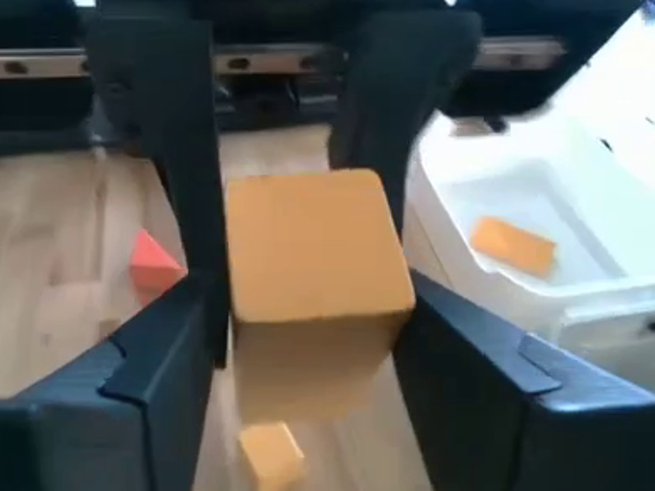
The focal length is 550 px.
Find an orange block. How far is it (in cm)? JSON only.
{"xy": [158, 271], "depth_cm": 42.2}
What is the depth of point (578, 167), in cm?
49.3
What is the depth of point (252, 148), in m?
0.575
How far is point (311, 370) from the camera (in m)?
0.112
